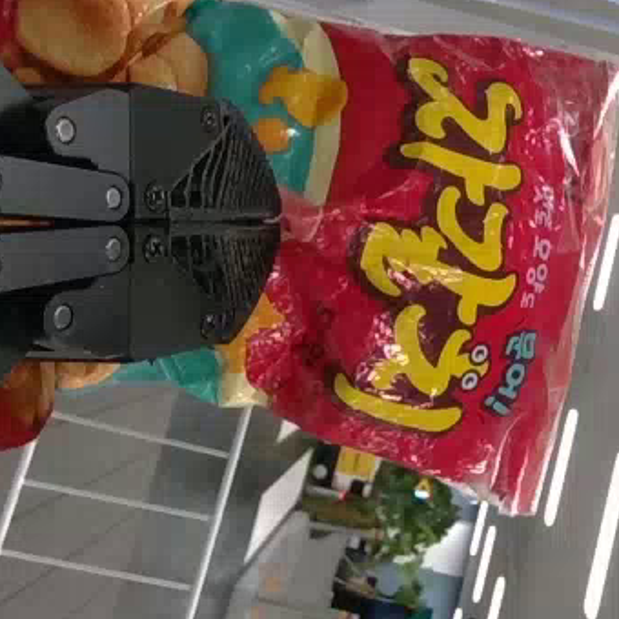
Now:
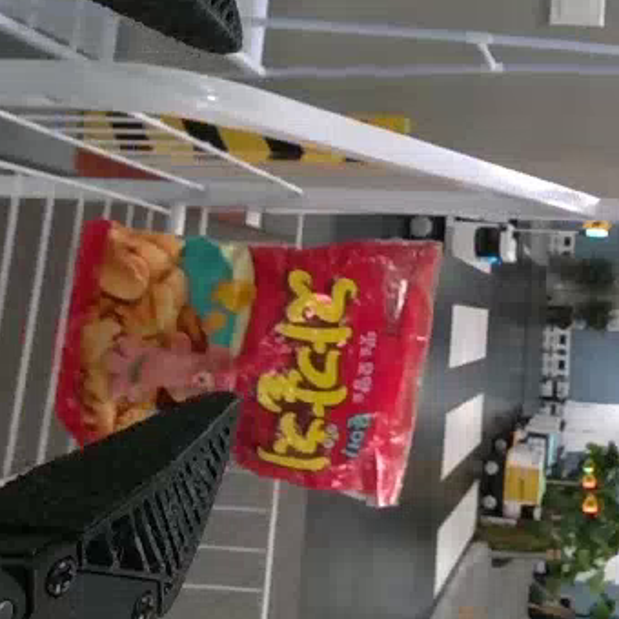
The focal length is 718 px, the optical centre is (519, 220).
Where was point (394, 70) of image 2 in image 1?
out of view
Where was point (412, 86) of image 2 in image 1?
out of view
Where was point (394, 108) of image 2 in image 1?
hidden
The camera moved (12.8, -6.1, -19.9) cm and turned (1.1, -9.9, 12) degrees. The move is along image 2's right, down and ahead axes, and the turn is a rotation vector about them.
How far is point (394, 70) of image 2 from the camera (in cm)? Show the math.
In image 1: out of view, so can't triangulate
Estimated depth ≈ 150.8 cm
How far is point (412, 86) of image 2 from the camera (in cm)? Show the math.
In image 1: out of view, so can't triangulate
Estimated depth ≈ 161.7 cm
